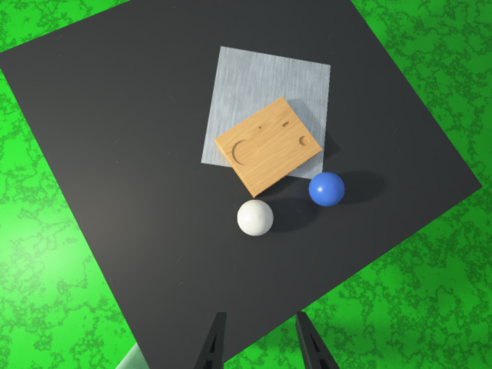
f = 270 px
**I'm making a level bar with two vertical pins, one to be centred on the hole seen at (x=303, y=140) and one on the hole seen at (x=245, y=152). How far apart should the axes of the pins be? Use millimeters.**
123 millimetres

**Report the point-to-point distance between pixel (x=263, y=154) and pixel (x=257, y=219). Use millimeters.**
137 millimetres

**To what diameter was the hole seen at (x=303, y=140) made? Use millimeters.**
21 millimetres

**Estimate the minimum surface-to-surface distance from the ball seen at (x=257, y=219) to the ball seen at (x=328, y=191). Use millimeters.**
84 millimetres

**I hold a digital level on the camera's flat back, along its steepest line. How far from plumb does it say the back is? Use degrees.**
79 deg

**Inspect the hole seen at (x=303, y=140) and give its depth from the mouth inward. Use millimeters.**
5 millimetres

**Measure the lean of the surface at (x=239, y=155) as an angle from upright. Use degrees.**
90 deg

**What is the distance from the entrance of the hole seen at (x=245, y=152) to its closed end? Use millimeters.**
3 millimetres

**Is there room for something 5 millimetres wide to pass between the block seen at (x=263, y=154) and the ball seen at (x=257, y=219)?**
Yes

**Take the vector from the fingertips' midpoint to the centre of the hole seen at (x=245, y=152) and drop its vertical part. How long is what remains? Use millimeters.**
199 millimetres

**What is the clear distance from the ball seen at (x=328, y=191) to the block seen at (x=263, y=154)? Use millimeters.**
35 millimetres

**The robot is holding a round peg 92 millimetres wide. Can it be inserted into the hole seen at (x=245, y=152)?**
No

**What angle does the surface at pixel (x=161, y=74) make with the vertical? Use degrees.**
90 deg

